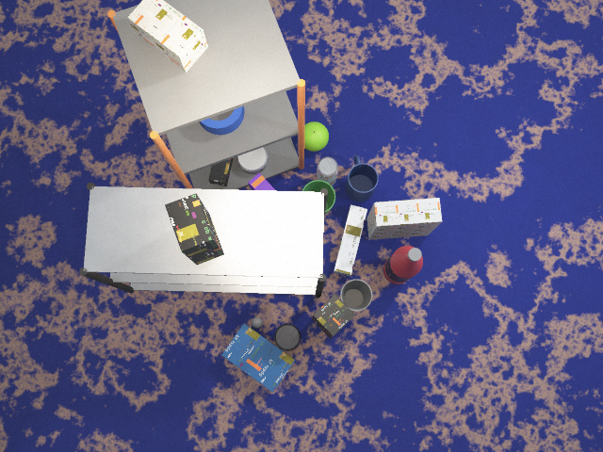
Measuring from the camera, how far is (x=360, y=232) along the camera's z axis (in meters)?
1.860

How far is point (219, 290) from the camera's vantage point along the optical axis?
1859 mm

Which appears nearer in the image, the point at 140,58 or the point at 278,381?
the point at 140,58

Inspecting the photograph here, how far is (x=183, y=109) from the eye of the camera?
52.36 inches

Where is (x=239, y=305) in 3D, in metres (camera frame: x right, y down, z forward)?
(-0.165, 0.213, 1.861)

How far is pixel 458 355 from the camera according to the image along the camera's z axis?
183.6 centimetres

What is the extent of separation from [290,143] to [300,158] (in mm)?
117

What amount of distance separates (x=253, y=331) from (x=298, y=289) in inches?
6.66

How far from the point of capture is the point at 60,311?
1.859 metres

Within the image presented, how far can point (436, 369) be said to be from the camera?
1830 mm

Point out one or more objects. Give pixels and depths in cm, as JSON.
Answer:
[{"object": "mug", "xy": [361, 181], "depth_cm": 192.0}]

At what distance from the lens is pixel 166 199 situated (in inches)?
58.58

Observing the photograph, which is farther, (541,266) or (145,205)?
(541,266)

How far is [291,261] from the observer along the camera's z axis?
4.800ft

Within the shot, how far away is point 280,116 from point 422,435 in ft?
2.927

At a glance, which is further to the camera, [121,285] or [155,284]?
[155,284]

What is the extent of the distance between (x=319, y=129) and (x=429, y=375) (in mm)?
713

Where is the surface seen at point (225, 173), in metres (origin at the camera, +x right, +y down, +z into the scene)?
(-0.204, -0.140, 1.873)
